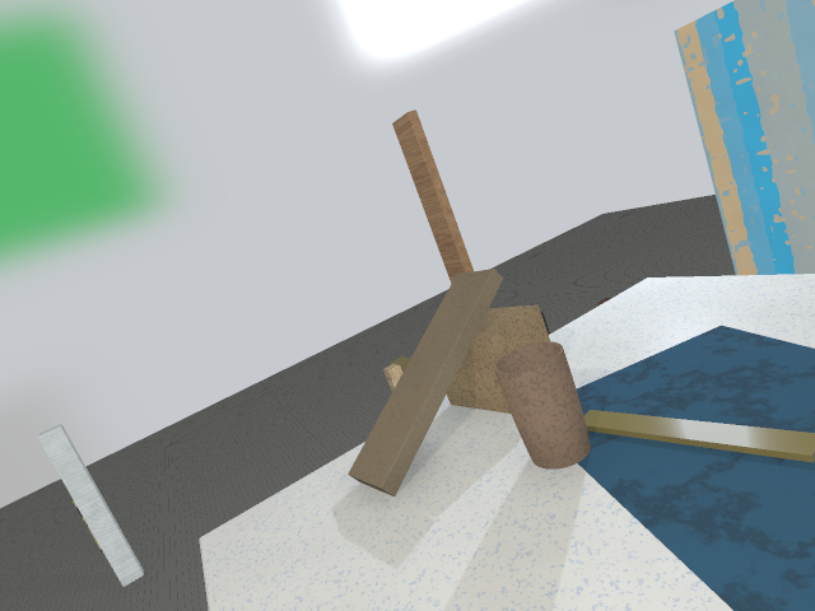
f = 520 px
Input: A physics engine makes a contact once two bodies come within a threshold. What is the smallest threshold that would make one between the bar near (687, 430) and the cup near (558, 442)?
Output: 0.8 centimeters
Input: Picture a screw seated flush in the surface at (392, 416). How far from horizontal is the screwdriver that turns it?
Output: 61°
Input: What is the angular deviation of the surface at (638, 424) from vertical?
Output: 90°
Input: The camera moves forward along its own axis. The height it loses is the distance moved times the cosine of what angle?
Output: 79°
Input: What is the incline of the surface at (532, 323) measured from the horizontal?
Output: 90°
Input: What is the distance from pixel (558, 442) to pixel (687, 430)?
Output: 9.0 centimeters
